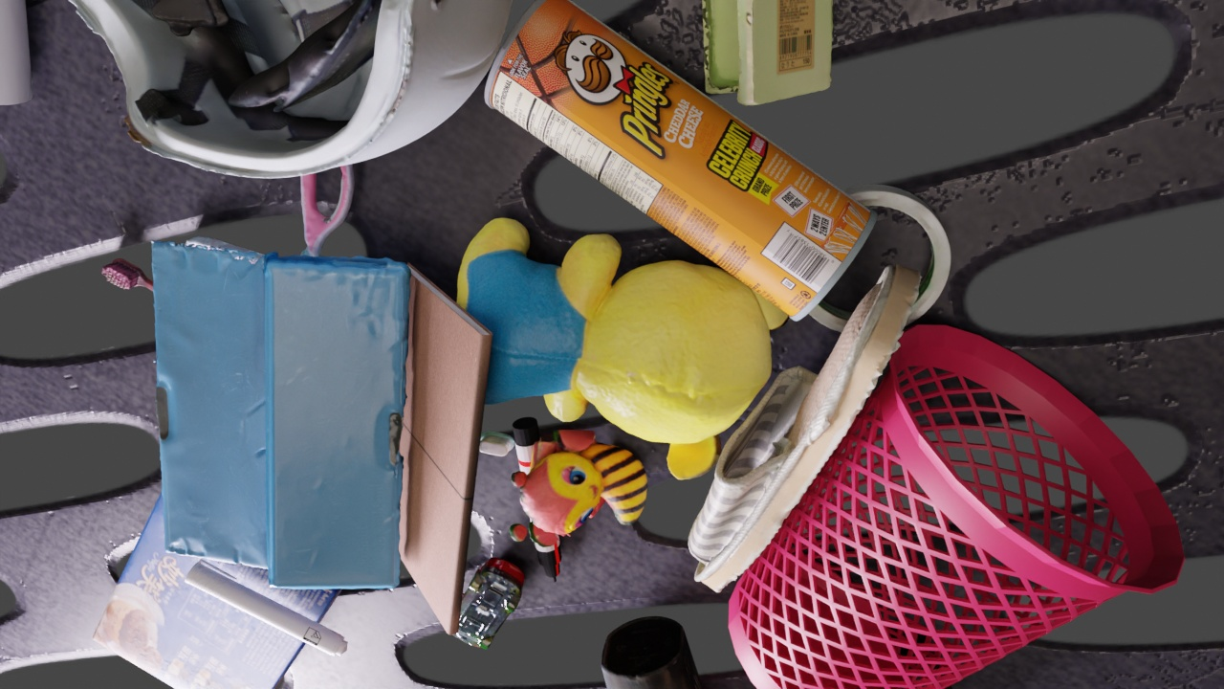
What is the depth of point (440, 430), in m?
0.58
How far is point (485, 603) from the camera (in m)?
0.69
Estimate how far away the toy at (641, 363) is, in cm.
56.3
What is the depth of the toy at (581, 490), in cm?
62.6
